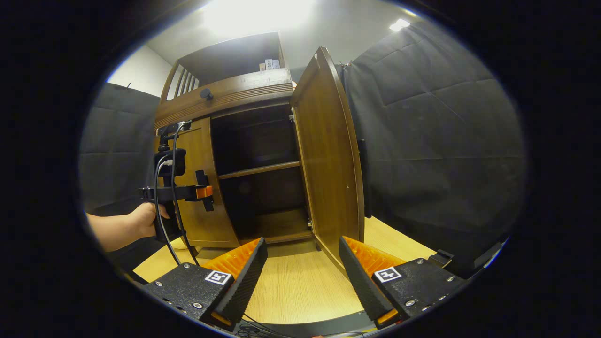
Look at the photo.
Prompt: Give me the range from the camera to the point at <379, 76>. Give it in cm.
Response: Approx. 69.8 centimeters

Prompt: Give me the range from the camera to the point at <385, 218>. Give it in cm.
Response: Approx. 80.6 centimeters

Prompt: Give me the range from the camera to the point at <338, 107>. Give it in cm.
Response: Approx. 17.2 centimeters

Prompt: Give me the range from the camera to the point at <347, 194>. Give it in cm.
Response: Approx. 20.2 centimeters

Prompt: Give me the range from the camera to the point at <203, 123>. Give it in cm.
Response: Approx. 39.2 centimeters

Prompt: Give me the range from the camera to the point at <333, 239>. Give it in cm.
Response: Approx. 29.6 centimeters

